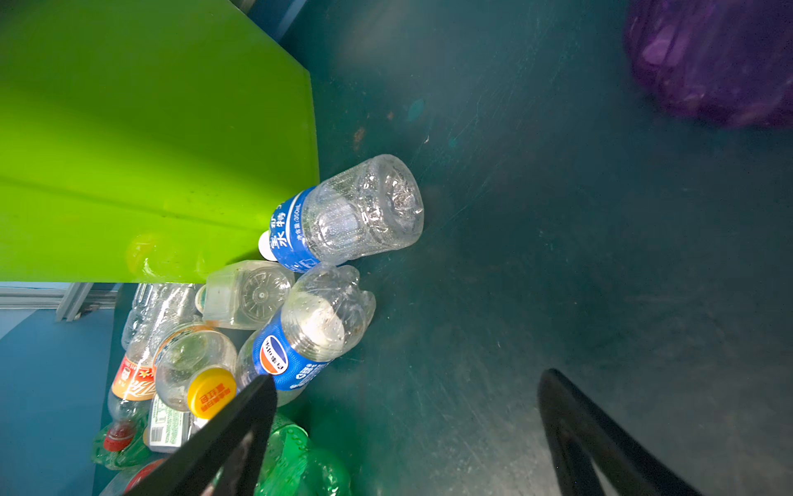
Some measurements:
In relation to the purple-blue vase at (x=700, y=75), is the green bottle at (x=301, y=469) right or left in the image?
Left
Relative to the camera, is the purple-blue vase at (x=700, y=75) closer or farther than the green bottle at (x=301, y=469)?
Closer
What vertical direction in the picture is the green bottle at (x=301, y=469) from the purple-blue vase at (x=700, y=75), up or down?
Down
